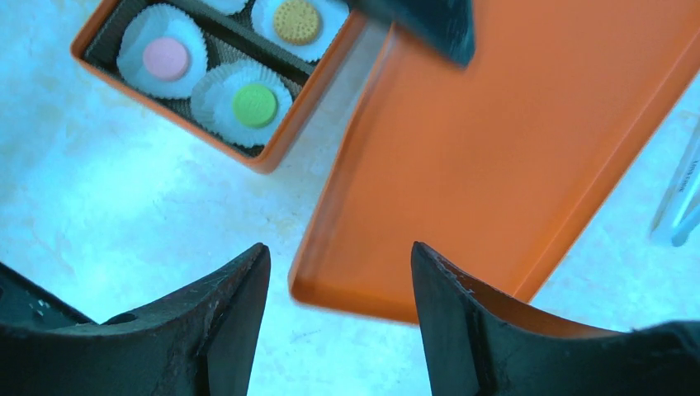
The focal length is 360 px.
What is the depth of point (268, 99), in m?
0.363
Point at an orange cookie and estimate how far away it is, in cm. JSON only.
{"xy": [297, 18], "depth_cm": 37.3}
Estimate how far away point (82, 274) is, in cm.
34.9
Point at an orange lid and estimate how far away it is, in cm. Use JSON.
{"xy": [489, 148], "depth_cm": 22.8}
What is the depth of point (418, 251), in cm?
13.6
